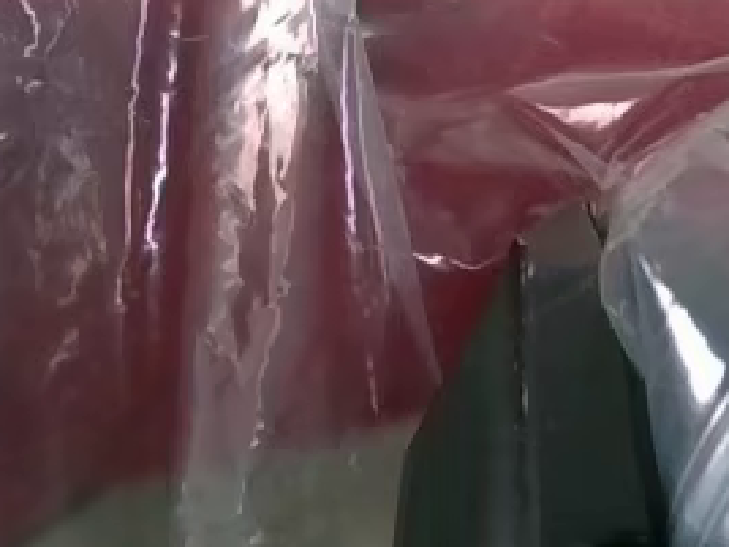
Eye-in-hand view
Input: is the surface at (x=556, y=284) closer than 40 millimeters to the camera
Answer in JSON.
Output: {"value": false}
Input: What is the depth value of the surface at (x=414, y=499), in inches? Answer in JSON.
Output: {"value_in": 2.6}
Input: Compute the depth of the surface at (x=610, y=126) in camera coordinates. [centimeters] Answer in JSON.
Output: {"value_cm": 10.3}
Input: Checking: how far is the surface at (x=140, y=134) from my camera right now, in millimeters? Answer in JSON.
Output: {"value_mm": 95}
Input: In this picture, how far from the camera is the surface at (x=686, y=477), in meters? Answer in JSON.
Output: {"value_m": 0.063}
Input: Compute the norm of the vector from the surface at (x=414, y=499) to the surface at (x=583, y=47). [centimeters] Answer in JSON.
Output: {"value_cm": 6.0}
